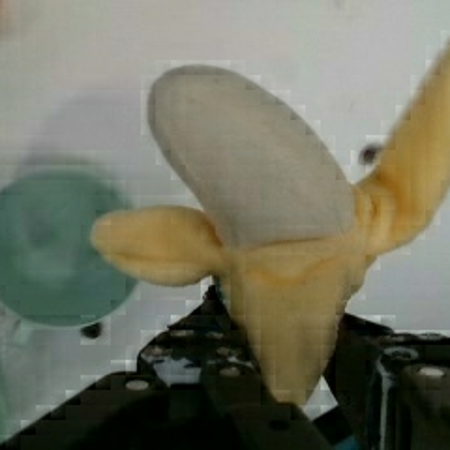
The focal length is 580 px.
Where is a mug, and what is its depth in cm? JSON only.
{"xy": [45, 248], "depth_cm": 44.6}
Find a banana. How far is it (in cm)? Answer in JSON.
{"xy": [274, 254], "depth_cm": 16.4}
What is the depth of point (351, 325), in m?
0.147
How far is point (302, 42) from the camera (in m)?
0.458
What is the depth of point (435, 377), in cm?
11.3
